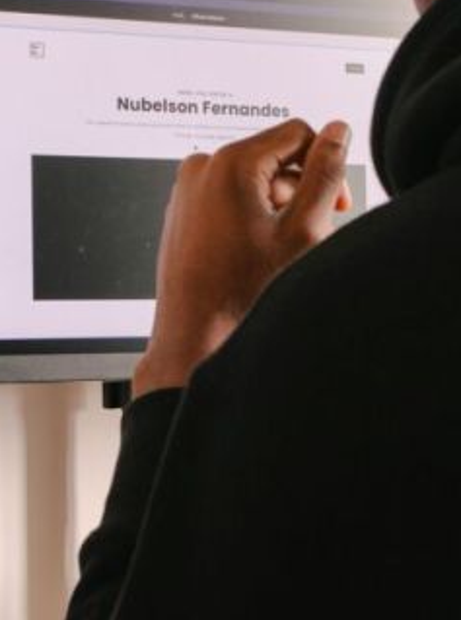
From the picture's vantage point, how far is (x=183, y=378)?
711mm

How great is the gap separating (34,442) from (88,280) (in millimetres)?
199

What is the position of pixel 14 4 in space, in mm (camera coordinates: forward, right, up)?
(1189, -171, 242)

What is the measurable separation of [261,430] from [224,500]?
0.10ft

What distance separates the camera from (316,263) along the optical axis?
1.64ft

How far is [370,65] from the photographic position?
134 cm

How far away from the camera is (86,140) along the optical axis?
121 cm

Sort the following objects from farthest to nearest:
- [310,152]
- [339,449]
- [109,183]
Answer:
[109,183] > [310,152] > [339,449]

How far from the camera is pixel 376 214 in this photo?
504 millimetres

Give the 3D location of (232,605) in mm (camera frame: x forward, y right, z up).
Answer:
(485, 0, -93)

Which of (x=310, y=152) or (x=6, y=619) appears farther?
(x=6, y=619)

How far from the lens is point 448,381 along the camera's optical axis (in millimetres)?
458

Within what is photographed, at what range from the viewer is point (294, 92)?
130 centimetres

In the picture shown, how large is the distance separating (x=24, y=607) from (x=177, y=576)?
33.7 inches

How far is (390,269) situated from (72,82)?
775 mm

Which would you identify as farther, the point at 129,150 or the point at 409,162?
the point at 129,150

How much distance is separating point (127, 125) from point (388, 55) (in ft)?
0.84

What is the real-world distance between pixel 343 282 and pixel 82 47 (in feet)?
2.56

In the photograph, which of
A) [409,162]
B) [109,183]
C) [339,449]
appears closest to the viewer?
[339,449]

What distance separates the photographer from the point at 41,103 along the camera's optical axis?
1196 mm

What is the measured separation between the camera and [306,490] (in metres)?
0.47

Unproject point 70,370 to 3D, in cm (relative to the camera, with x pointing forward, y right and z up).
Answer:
(121, -13, -5)

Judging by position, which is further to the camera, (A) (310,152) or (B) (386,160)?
(A) (310,152)
